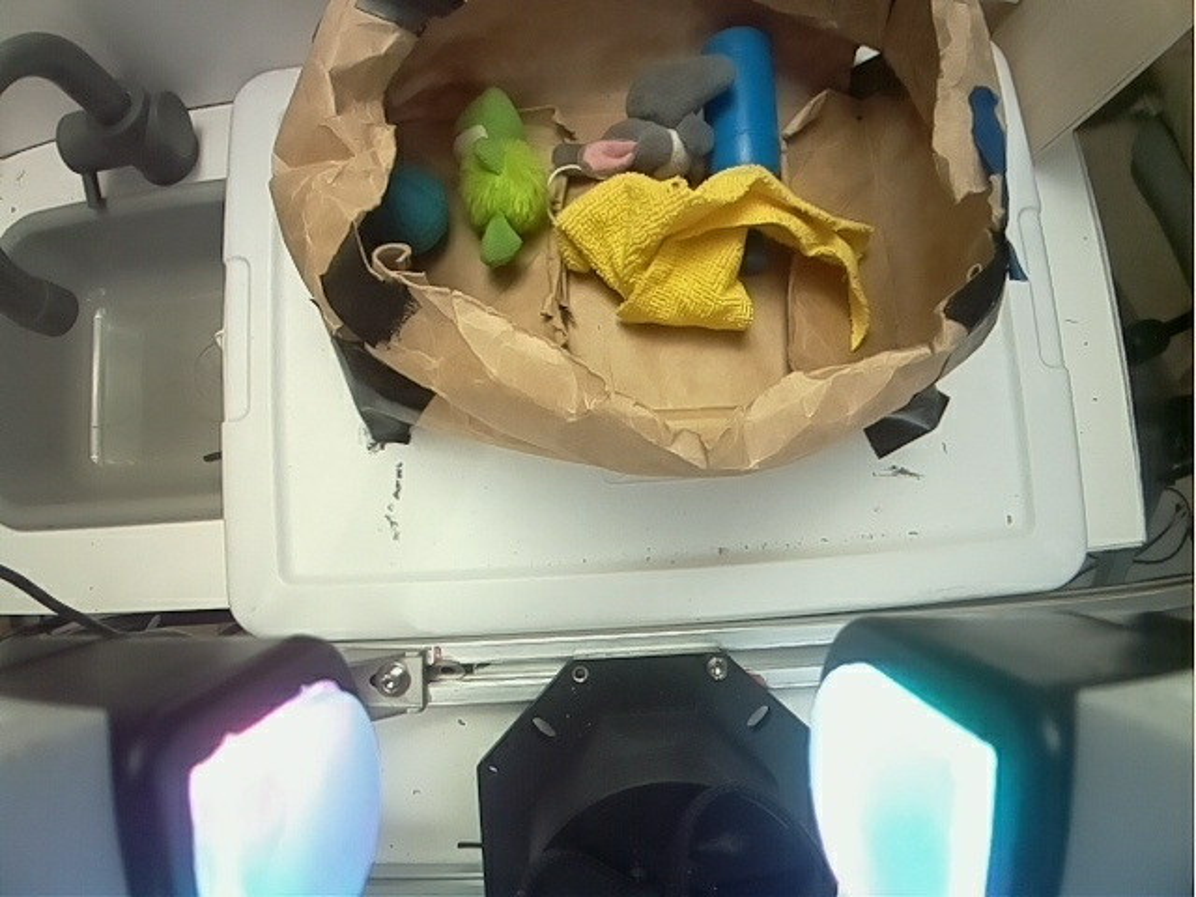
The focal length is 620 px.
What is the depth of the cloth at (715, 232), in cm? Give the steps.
Actual size ≈ 6.2 cm
Opposite edges: (705, 327), (723, 171)
Size in the image = √((723 − 705)² + (327 − 171)²) = 157 px
Distance = focal length × actual size / size in the image = 620 × 6.2 / 157 = 24.5 cm
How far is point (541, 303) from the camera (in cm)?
28.5
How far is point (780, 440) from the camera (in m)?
0.165
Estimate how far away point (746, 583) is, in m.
0.277
